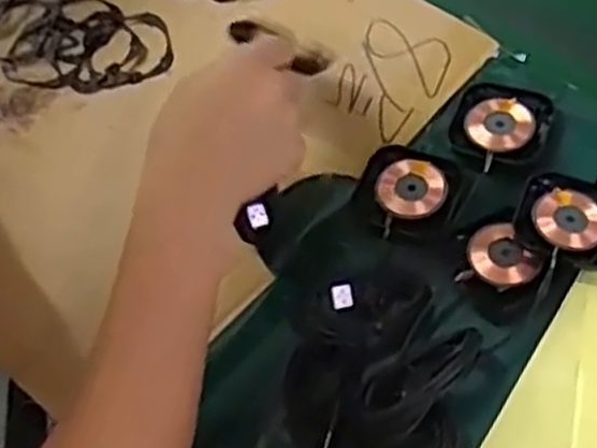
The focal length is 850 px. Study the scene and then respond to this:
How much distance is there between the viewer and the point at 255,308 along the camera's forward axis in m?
0.49

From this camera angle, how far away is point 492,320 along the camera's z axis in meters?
0.46

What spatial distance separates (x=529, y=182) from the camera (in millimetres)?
483

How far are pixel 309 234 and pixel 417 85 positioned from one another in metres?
0.13

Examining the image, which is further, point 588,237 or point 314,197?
point 314,197

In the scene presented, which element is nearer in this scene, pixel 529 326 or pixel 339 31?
pixel 529 326

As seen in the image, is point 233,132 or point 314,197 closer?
point 233,132

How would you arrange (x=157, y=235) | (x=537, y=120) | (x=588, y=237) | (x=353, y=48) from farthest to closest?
(x=353, y=48), (x=537, y=120), (x=588, y=237), (x=157, y=235)

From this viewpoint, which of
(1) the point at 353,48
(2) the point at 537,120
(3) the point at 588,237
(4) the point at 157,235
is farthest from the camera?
(1) the point at 353,48

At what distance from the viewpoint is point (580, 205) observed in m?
0.46

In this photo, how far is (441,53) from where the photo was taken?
0.56 metres

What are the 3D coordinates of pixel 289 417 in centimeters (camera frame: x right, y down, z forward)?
(-0.4, 10.0, 43.9)

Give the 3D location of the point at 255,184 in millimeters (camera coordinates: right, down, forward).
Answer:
(-21, -20, 438)

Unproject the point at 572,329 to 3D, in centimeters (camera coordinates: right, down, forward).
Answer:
(14.8, 5.7, 44.4)

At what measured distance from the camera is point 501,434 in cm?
42.3

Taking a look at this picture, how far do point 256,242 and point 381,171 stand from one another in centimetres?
8.6

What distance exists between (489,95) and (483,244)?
4.17 inches

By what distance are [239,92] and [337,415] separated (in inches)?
6.68

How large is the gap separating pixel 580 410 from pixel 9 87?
428mm

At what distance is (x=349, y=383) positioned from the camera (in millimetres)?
443

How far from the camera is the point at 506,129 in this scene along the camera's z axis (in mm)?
508

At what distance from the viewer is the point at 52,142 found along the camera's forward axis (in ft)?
1.88

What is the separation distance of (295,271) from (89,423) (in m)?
0.15
